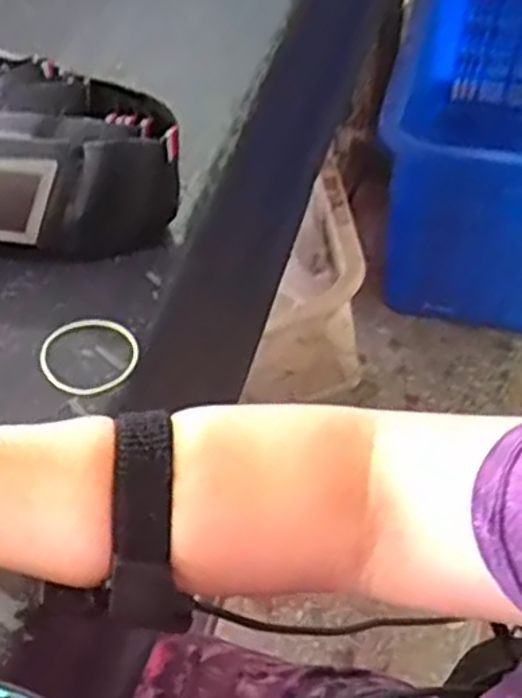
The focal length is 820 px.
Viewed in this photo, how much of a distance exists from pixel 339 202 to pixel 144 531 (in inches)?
32.24

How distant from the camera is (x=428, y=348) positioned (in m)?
1.35

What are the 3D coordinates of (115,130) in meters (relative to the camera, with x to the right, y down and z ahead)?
(-0.077, -0.110, 0.461)

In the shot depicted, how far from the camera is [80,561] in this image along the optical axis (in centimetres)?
29.4

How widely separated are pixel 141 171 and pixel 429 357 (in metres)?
0.95

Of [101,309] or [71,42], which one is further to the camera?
[71,42]

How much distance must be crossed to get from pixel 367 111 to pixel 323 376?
24.90 inches

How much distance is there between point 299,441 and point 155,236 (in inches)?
8.67

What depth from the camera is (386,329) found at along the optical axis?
1358 mm

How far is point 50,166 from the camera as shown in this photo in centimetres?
45.5

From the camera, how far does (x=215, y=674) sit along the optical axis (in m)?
0.54

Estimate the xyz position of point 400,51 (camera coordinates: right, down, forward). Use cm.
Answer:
(21.7, -45.4, 145.7)

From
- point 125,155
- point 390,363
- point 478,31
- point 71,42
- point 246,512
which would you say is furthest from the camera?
point 478,31

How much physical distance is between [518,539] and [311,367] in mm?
802

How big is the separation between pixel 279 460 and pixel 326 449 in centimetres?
1.8

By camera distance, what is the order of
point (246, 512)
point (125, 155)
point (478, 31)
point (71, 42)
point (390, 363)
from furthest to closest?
point (478, 31)
point (390, 363)
point (71, 42)
point (125, 155)
point (246, 512)

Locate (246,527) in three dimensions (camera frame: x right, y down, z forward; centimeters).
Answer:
(-0.5, 6.5, 29.5)

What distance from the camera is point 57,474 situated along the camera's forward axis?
0.935ft

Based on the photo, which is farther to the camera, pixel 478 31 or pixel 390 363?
pixel 478 31

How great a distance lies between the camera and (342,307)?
1.00 metres

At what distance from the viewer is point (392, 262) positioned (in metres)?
1.43

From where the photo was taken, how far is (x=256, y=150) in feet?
2.97

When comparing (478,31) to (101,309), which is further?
(478,31)
